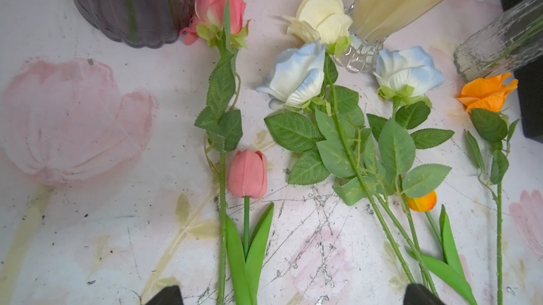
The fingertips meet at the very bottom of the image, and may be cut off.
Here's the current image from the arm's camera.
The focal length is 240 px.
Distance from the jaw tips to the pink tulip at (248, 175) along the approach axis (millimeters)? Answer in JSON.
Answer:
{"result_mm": 124}
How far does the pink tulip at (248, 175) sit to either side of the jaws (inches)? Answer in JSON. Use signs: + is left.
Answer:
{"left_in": 1.6}
